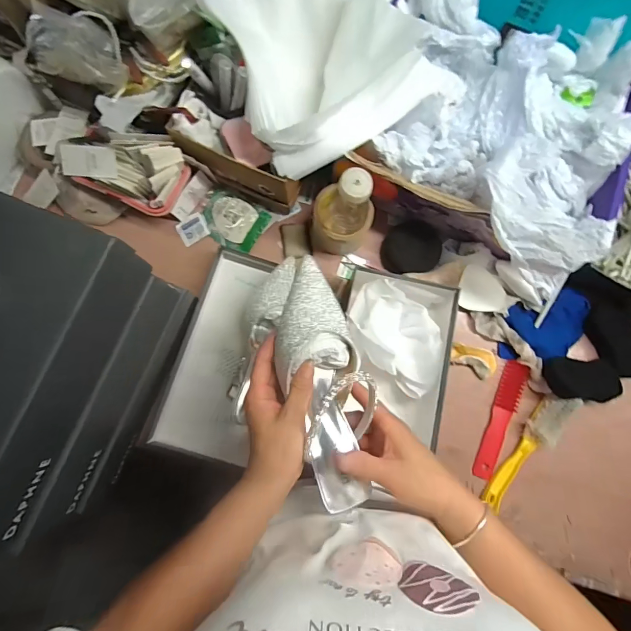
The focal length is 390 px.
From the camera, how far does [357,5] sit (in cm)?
48.1

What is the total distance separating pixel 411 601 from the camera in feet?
0.846

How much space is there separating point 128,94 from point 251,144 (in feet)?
0.573

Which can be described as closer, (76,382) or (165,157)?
(76,382)

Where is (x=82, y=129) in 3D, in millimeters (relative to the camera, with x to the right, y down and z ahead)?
(-358, -289, 621)

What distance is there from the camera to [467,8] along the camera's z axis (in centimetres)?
49.5

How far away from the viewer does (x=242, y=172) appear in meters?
0.581

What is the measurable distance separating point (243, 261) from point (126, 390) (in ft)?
0.830

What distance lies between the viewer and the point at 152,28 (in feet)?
1.647

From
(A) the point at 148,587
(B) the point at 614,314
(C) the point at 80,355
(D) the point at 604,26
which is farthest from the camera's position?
(B) the point at 614,314

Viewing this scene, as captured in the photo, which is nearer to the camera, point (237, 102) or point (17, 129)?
point (237, 102)

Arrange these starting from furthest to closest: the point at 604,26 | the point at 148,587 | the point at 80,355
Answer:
the point at 604,26
the point at 80,355
the point at 148,587

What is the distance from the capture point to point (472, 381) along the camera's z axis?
24.35 inches

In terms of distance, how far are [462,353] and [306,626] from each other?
1.508 feet

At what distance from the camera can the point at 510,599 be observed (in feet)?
1.063

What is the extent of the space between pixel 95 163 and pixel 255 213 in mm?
233

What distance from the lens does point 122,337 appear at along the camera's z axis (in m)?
0.435

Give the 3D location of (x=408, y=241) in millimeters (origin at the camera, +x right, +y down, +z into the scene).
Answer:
(153, -122, 619)

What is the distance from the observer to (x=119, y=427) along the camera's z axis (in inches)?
20.27

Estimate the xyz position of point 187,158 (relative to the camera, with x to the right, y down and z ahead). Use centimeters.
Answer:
(-18.5, -23.1, 57.5)

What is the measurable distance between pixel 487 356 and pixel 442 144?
1.090 ft

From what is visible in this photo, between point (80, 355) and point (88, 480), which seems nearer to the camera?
point (80, 355)

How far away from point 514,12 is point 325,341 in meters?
0.537
